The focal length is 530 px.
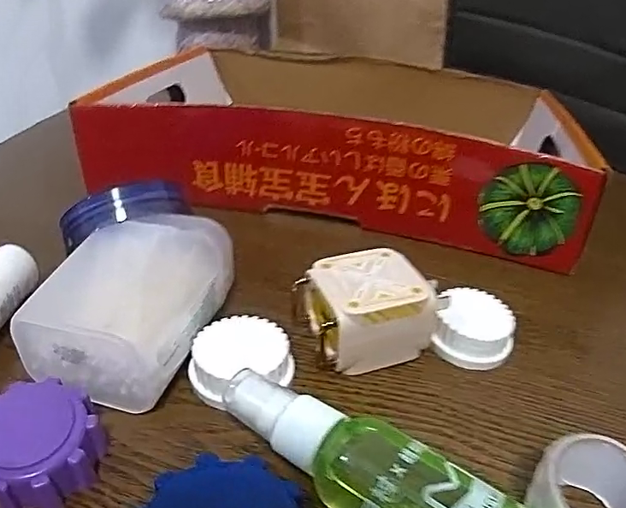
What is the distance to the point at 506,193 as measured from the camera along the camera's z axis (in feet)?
0.910

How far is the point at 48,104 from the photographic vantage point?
0.807 meters

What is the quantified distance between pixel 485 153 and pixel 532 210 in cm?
4.3

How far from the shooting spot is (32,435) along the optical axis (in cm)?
15.1

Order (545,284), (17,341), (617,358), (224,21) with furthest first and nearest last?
1. (224,21)
2. (545,284)
3. (617,358)
4. (17,341)

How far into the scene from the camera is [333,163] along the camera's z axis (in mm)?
294

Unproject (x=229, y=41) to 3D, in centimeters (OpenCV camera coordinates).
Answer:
(-9.2, -26.0, 59.2)

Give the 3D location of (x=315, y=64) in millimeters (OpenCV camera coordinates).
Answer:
(6, -184, 484)

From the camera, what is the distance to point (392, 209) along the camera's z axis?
0.301 m

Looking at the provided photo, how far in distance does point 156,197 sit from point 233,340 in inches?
3.17

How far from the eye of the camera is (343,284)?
0.207 metres

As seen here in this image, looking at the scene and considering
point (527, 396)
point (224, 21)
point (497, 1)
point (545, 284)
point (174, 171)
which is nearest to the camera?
point (527, 396)

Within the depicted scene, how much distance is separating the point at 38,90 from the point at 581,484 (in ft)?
3.053

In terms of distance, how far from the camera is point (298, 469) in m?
0.167

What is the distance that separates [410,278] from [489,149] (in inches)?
4.04

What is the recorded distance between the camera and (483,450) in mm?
179

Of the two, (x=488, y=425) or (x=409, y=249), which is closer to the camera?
(x=488, y=425)

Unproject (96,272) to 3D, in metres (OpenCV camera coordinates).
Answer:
(-0.084, 0.005, 0.193)

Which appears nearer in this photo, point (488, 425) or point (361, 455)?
point (361, 455)

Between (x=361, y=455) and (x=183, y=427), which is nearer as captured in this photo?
(x=361, y=455)

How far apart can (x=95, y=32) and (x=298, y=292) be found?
2.309ft

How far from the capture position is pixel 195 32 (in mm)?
580

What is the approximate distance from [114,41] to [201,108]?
55.3cm
